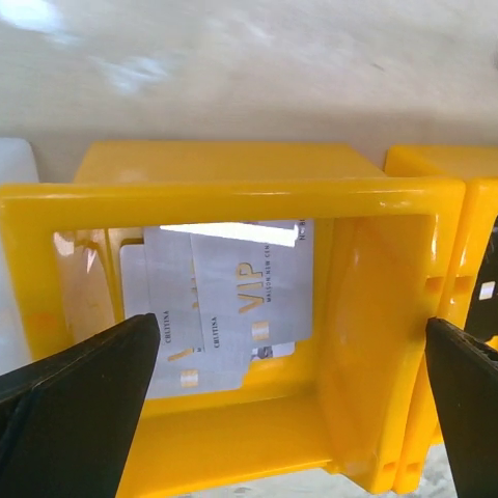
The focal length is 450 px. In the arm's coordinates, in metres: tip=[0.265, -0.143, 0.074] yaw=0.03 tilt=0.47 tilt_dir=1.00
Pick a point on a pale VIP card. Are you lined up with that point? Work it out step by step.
Pale VIP card: pixel (252, 274)
Where the gripper would land: (257, 250)
Offset right in the image ≈ -0.003 m
Offset up in the image ≈ -0.012 m
Image right, in the arm's axes = (cos(yaw), sin(yaw)) = (cos(0.03), sin(0.03)) = (1.000, 0.030)
Image up, in the arm's axes = (-sin(yaw), cos(yaw)) = (-0.030, 1.000)
Move = offset right · image right + offset up · image up = -0.003 · (1.000, 0.030) + (-0.012) · (-0.030, 1.000) = (-0.003, -0.012) m
Target = tip + move = (0.265, -0.143) + (-0.003, -0.012) = (0.262, -0.155) m
Distance to move = √((-0.003)² + (-0.012)²) = 0.012 m
Lined up (within 0.02 m)? 0.012 < 0.02, so yes
